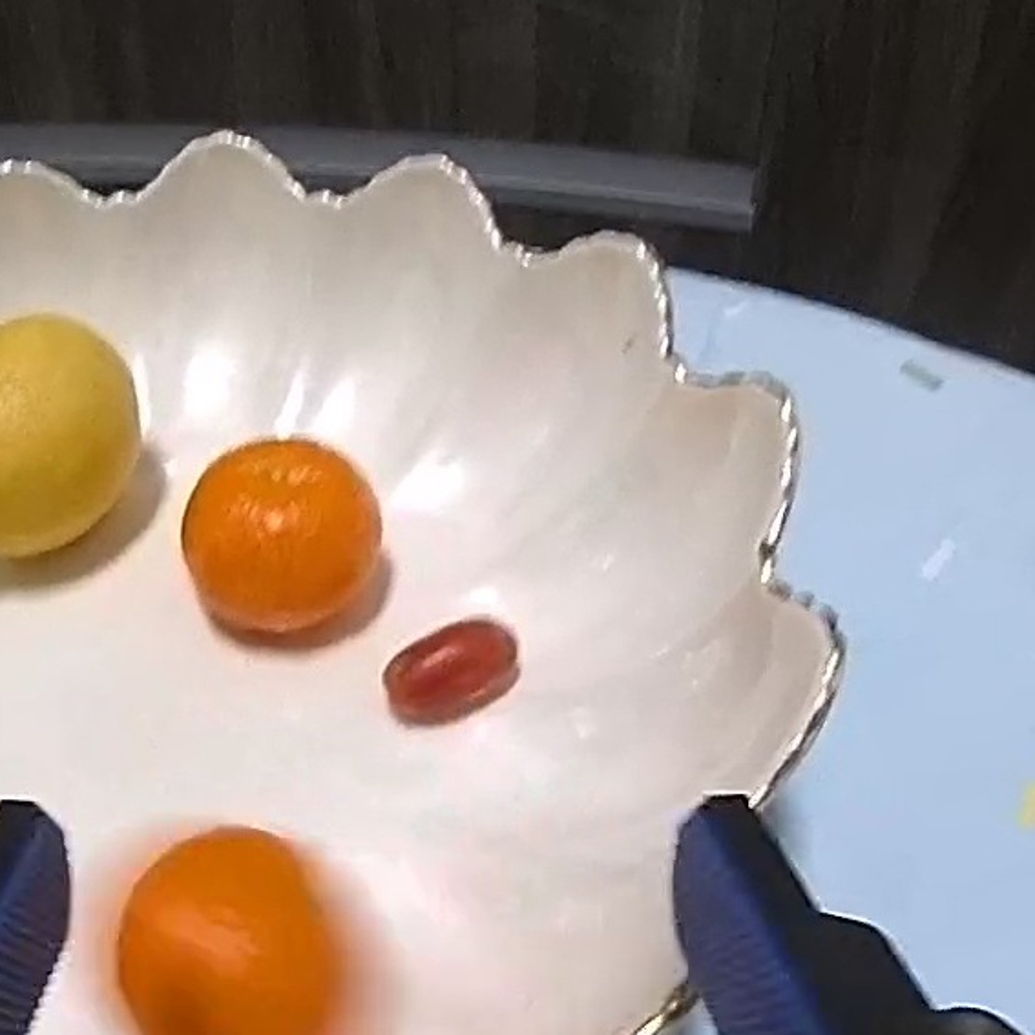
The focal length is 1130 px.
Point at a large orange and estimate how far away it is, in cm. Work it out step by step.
Pixel: (276, 524)
Opposite edges: (181, 536), (380, 536)
Size in pixels = 380 − 181 = 199 px
Real size ≈ 4.4 cm
Depth = focal length × real size ÷ size in pixels = 1130 × 4.4 ÷ 199 = 25.0 cm
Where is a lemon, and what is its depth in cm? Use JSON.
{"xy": [33, 418], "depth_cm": 25.2}
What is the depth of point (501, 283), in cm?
27.9
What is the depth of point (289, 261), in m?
0.304
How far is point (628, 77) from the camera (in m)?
0.510
